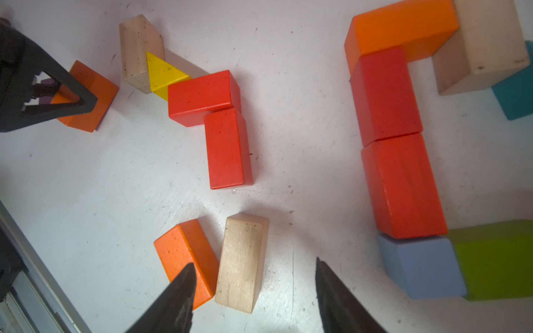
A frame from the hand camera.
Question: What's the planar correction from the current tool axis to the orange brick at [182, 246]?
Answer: Move the gripper 63 millimeters to the left and 34 millimeters down.

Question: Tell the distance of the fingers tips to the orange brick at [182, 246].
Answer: I estimate 85 millimeters.

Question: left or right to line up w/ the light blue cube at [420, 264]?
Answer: Pretty sure it's right.

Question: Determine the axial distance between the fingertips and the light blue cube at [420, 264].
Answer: Approximately 14 millimeters.

